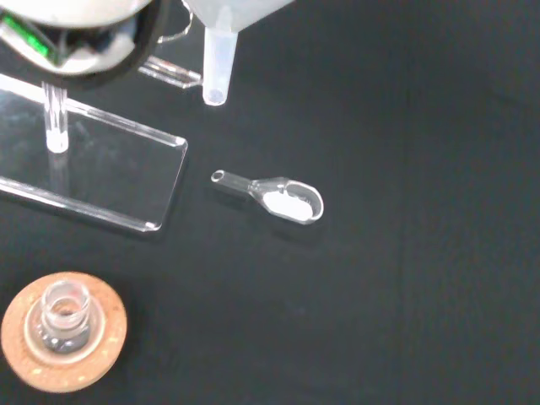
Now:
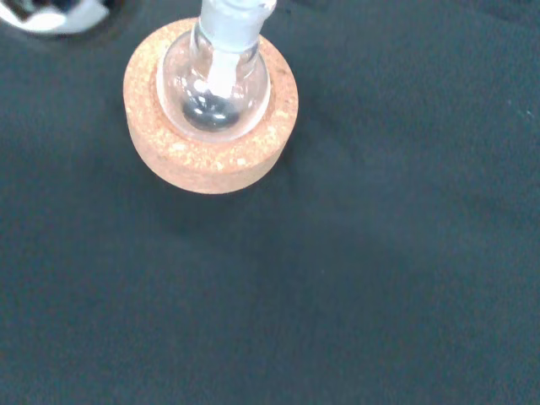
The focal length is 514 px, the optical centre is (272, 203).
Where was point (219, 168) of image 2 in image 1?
[65, 384]
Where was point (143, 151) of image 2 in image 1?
[15, 372]
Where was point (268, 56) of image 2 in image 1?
[107, 297]
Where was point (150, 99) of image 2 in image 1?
[19, 338]
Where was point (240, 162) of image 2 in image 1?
[80, 378]
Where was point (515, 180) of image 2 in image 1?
[285, 364]
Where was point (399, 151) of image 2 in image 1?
[205, 348]
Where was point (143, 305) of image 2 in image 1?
out of view
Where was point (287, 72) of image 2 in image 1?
[119, 308]
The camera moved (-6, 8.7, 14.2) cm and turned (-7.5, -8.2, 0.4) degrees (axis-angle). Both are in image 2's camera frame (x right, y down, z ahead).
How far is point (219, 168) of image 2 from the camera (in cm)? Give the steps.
Same point in image 1: (65, 384)
Lens distortion: small
Without the rotation = (65, 384) rotated by (7.5, 8.2, -0.4) degrees = (153, 306)
Parallax in y = 306 − 168 = 138 px
Pixels from centre = 306 − 203 = 103 px
Depth = (focal length × move down − pixels from centre × move ahead) ÷ parallax = (514 × 8.7 − 103 × 14.2) ÷ 138 = (4471.8 − 1462.6) ÷ 138 = 3009.2 ÷ 138 = 21.8 cm
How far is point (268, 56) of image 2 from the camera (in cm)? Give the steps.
Same point in image 1: (107, 297)
Lens distortion: small
Without the rotation = (107, 297) rotated by (7.5, 8.2, -0.4) degrees = (187, 227)
Parallax in y = 227 − 56 = 171 px
Pixels from centre = 227 − 203 = 24 px
Depth = (focal length × move down − pixels from centre × move ahead) ÷ parallax = (514 × 8.7 − 24 × 14.2) ÷ 171 = (4471.8 − 340.8) ÷ 171 = 4131 ÷ 171 = 24.2 cm
